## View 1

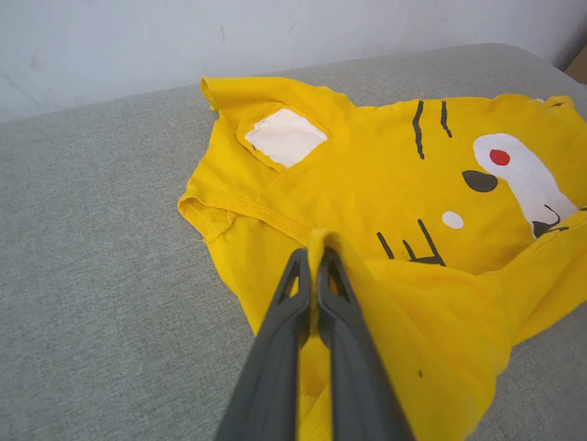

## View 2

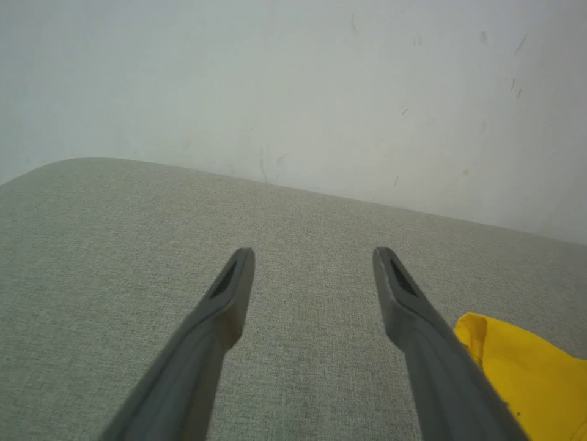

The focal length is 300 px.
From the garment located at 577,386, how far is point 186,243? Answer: 339 millimeters
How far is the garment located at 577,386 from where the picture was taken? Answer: 190 millimeters
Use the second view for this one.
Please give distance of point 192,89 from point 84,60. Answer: 192 millimeters
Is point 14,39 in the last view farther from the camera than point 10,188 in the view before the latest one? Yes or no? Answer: Yes
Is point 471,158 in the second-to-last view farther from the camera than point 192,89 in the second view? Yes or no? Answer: No
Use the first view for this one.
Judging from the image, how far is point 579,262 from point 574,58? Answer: 1101 millimeters
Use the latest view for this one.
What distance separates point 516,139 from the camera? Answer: 506 millimeters
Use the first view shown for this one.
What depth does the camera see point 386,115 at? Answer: 296 millimeters
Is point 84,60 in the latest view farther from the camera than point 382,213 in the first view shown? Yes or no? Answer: Yes
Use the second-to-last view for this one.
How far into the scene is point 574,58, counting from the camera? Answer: 838 millimeters
